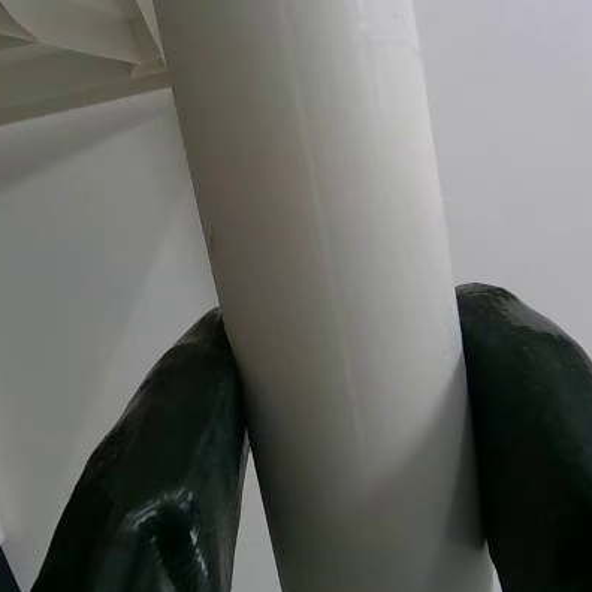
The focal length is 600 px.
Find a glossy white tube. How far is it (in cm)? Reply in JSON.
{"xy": [287, 27], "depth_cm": 6.7}
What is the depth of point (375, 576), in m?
0.074
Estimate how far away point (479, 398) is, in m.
0.072
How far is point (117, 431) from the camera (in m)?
0.067
